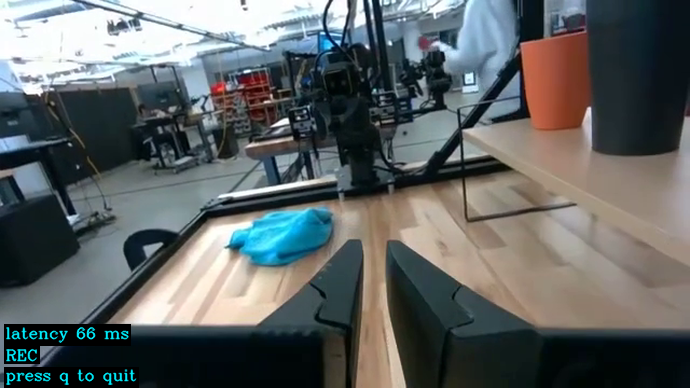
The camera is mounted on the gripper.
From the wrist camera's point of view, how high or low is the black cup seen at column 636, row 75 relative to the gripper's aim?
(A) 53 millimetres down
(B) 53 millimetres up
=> (B) 53 millimetres up
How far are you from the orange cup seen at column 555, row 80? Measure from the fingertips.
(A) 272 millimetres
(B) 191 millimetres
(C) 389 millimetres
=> (C) 389 millimetres
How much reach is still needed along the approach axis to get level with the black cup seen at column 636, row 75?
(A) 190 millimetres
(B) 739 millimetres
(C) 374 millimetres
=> (A) 190 millimetres
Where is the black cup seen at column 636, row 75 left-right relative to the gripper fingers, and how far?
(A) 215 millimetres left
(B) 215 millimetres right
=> (B) 215 millimetres right
